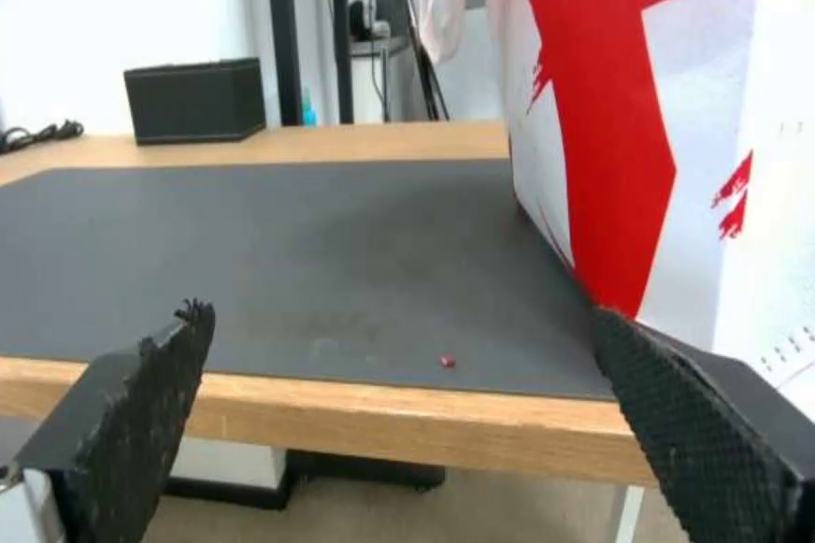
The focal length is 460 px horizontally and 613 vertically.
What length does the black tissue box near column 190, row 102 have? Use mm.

229

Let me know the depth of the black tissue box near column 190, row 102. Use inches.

30.4

